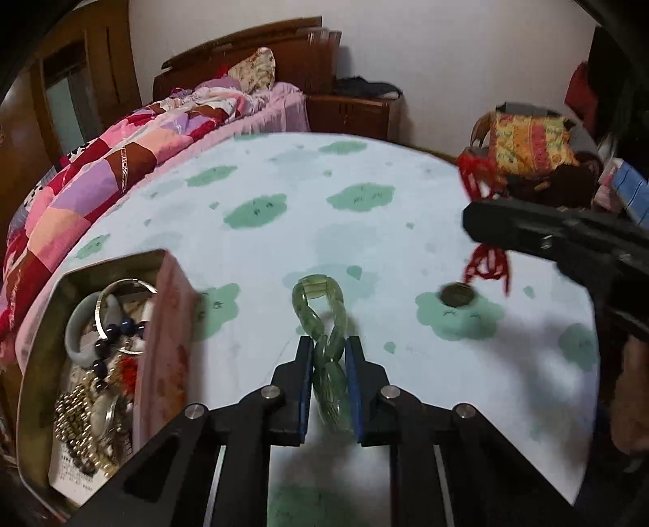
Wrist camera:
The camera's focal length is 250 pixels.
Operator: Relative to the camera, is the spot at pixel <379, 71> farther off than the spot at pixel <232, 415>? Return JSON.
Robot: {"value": true}
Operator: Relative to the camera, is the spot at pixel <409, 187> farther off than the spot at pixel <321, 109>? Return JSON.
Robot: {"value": false}
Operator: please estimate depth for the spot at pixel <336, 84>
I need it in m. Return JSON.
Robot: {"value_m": 1.25}
